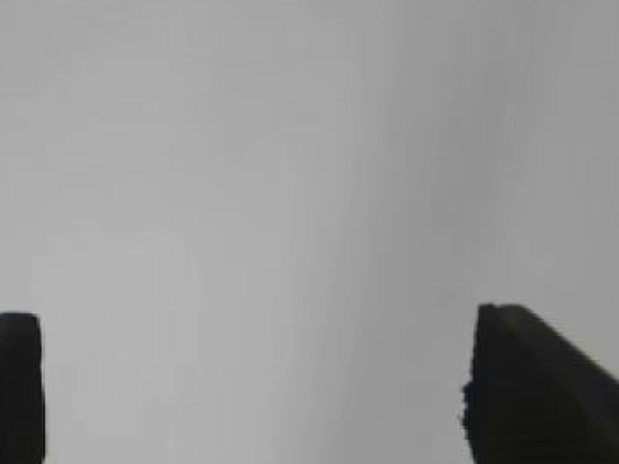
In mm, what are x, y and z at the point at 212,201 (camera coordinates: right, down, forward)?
(-40, -13, 352)

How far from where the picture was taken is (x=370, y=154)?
0.35 m

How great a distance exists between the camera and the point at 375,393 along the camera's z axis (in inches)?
14.54

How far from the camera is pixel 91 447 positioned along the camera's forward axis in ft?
1.19

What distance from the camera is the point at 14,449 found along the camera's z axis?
0.347 ft

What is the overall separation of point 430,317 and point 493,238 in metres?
0.04

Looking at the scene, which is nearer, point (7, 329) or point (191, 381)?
point (7, 329)

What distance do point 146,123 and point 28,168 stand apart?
0.05 meters

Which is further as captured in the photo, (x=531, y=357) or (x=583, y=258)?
(x=583, y=258)

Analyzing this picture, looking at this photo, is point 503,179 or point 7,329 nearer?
point 7,329

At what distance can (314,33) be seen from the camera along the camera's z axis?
344mm

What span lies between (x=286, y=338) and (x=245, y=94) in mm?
105

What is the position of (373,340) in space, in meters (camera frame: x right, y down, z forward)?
(0.027, 0.046, 0.366)

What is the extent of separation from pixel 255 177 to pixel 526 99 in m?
0.12

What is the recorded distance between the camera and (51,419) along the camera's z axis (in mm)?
361

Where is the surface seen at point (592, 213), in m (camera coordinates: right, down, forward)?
(0.118, -0.008, 0.364)

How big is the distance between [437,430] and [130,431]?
131mm

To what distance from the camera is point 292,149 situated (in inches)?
13.81

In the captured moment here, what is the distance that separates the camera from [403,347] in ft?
1.21

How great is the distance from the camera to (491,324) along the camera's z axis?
0.371ft

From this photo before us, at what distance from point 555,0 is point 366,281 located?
13.9 cm
